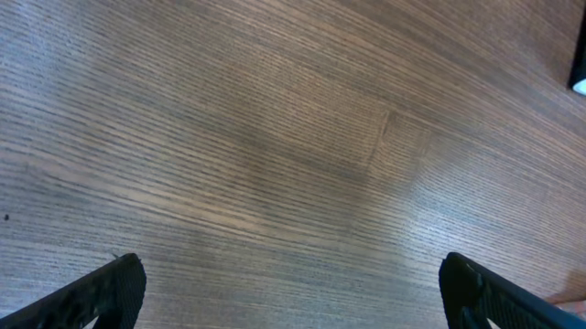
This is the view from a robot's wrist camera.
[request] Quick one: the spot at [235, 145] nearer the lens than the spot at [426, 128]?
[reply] yep
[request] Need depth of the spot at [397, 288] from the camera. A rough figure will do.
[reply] 20 cm
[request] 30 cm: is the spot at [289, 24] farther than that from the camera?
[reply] nope
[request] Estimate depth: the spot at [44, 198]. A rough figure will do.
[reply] 13 cm
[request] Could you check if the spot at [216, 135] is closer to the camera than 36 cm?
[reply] yep
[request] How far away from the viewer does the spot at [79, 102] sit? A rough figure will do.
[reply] 13 cm
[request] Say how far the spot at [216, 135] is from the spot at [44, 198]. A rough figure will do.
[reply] 8 cm
